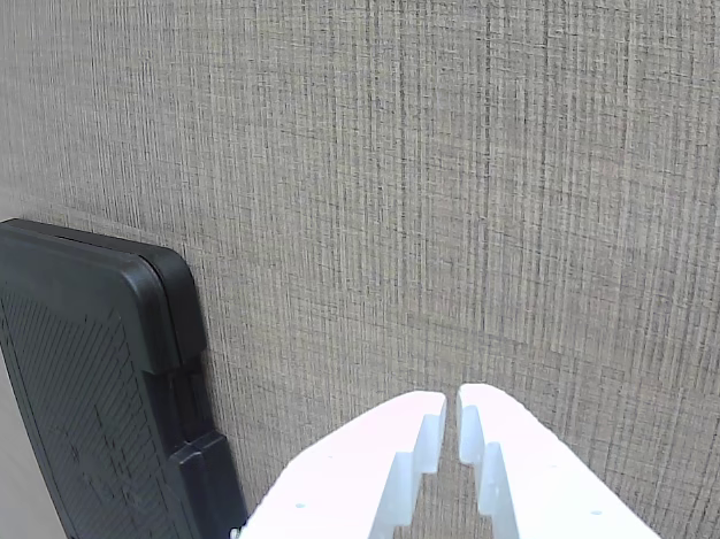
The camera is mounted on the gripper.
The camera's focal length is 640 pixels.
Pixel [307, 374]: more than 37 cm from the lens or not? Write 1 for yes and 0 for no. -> 0
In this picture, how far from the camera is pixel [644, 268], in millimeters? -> 101 mm
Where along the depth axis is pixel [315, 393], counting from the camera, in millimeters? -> 153 mm
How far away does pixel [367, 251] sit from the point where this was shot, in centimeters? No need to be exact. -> 13 cm
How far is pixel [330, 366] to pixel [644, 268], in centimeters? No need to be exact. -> 8 cm
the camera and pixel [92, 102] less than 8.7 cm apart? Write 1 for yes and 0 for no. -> 0
